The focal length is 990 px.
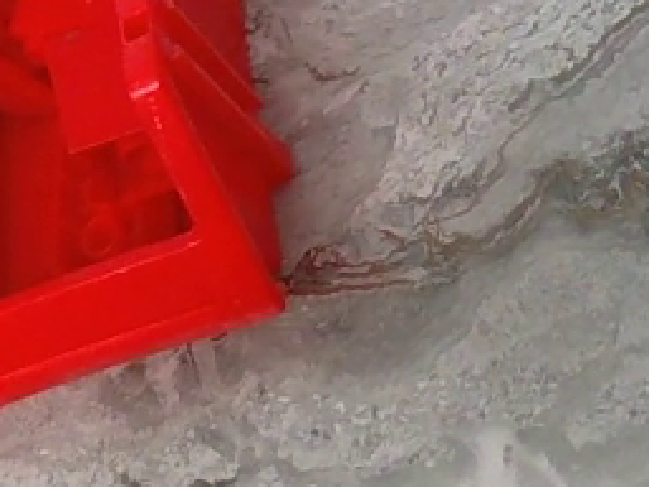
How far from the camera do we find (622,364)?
0.793ft

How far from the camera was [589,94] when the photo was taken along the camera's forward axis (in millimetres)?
276

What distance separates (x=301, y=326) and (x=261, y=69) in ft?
0.30

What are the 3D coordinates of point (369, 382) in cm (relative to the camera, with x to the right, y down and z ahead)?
(1.3, 3.9, 27.2)

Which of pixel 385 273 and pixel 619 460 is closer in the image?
pixel 619 460

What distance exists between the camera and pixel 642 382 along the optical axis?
23.8cm

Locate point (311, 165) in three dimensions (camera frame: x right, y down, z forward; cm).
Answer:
(-0.3, -2.3, 31.0)

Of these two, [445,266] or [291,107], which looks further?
[291,107]

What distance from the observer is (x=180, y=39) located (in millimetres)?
259

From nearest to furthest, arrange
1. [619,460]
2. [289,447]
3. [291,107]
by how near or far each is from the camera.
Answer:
1. [619,460]
2. [289,447]
3. [291,107]

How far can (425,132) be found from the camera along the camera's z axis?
296 millimetres

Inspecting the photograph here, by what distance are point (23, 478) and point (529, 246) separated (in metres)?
0.17

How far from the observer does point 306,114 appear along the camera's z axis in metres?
0.32

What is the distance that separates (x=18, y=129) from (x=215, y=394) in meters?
0.13

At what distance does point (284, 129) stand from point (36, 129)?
95 mm

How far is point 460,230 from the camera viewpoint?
0.912 feet

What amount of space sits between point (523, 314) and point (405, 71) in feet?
0.29

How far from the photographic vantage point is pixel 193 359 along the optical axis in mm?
302

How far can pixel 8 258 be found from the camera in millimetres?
345

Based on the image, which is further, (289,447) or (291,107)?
(291,107)

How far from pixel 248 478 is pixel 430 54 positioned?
0.451 feet

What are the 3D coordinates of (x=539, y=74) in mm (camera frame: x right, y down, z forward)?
(62, -48, 286)

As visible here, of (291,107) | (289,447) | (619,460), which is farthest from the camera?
(291,107)
